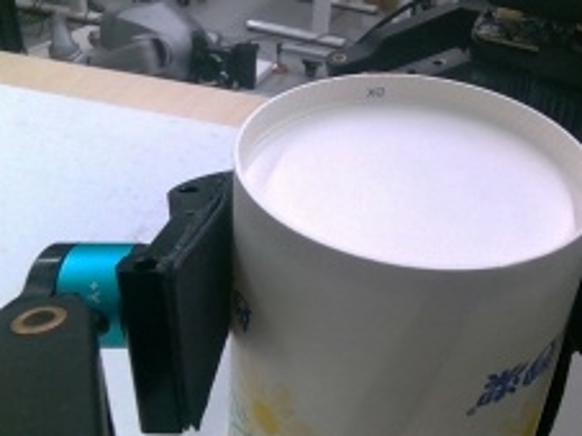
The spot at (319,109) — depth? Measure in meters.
0.105 m
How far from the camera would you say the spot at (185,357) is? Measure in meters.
0.079 m
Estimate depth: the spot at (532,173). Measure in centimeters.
8.8 cm
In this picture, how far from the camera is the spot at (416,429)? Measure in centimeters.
7.9 cm
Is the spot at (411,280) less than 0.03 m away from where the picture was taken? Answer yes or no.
no
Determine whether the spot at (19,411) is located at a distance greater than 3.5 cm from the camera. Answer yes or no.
yes
